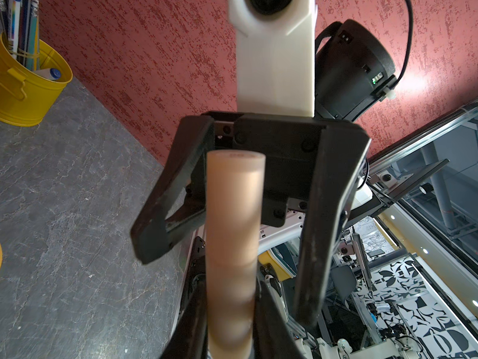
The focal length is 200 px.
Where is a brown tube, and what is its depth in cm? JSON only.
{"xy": [231, 282], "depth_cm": 7.2}
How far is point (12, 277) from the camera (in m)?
0.263
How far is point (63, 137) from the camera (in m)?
0.425
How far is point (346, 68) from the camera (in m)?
0.156
